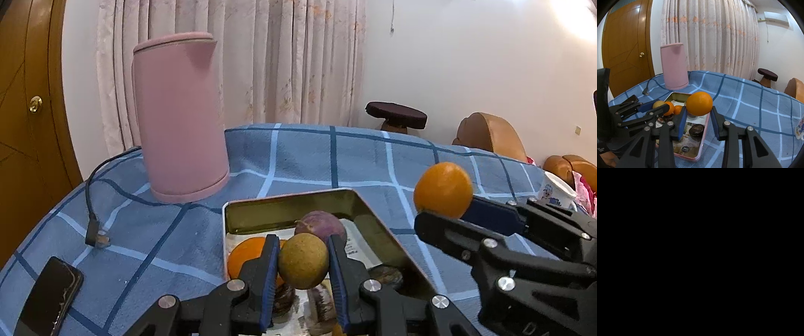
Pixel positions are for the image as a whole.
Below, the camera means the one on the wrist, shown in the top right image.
- Guess how far the blue checked tablecloth near <752, 103> is from the lens. I need it in millimeters.
- 273 millimeters
- Would you say point <734, 35> sits under 3000 millimeters away from the camera? Return a boolean.
- True
- Is point <752, 47> at a shallower depth than point <718, 123>? Return a boolean.
- False
